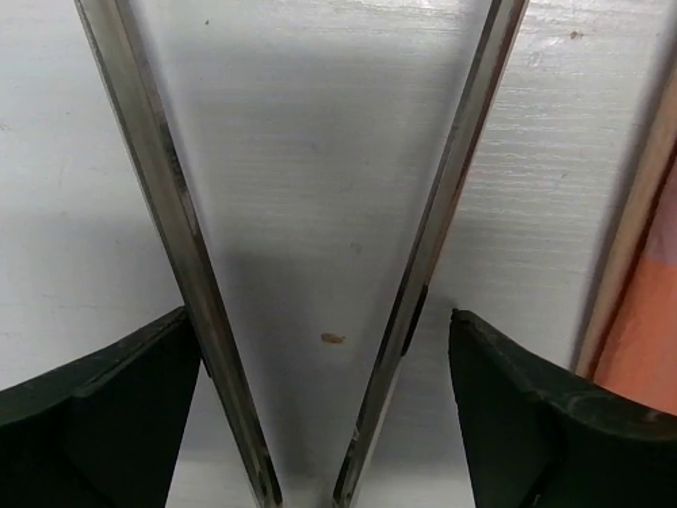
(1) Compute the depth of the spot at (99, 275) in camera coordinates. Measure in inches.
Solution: Roughly 6.1 inches
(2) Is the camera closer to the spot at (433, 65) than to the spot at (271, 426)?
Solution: Yes
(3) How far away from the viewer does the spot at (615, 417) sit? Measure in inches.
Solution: Roughly 2.8 inches
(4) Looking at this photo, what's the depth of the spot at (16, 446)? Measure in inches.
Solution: Roughly 2.7 inches
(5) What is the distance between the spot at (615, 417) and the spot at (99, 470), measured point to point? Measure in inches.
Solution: Roughly 3.2 inches
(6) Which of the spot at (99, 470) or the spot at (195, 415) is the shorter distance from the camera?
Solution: The spot at (99, 470)
